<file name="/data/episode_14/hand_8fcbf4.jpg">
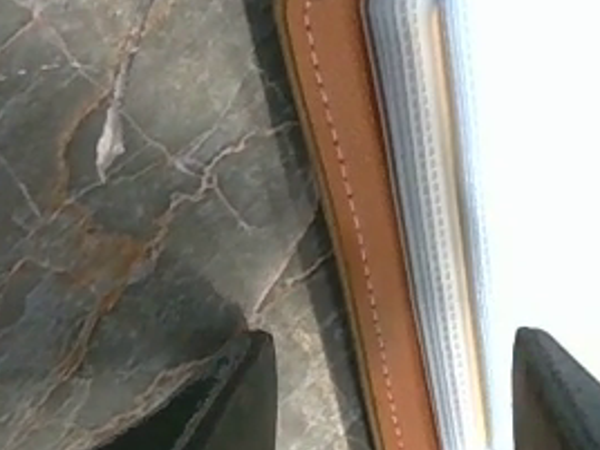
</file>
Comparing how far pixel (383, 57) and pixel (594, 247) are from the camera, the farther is pixel (594, 247).
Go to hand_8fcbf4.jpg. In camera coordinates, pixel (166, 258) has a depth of 14.1 centimeters.
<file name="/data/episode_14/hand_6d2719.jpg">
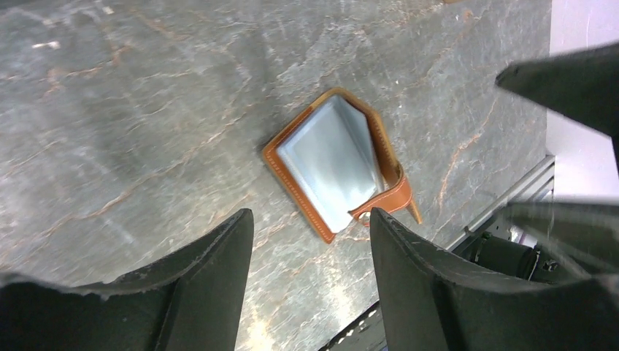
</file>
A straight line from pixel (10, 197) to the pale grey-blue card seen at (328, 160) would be 19.6 centimeters long.
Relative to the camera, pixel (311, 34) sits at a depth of 23.9 centimeters.
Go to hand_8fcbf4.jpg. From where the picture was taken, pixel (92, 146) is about 12.9 centimeters away.
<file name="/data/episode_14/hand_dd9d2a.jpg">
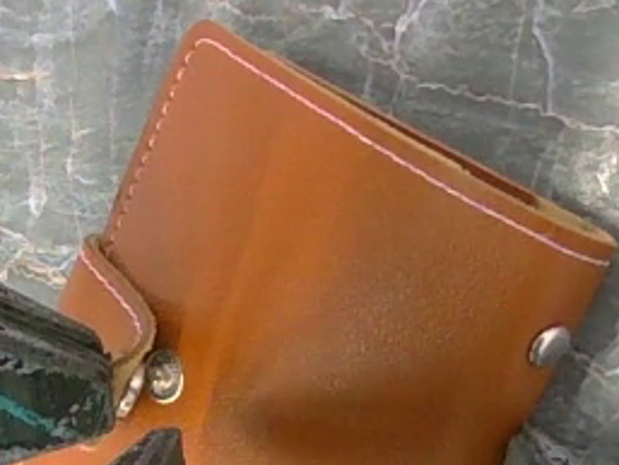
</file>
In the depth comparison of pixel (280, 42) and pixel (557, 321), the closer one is pixel (557, 321).
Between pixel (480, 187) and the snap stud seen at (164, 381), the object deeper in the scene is the snap stud seen at (164, 381).
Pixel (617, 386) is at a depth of 14.3 centimeters.
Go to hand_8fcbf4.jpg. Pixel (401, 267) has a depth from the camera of 15.3 centimeters.
